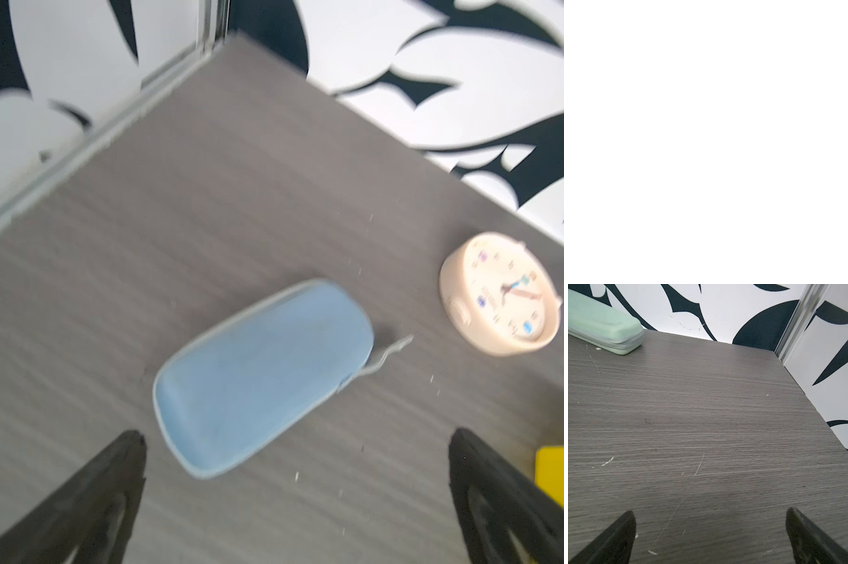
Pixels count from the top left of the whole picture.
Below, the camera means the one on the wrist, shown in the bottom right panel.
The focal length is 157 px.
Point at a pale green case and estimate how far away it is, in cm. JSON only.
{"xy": [590, 320], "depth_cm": 24.0}
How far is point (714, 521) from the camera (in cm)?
14.3
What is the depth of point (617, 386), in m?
0.22
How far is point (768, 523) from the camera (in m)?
0.15
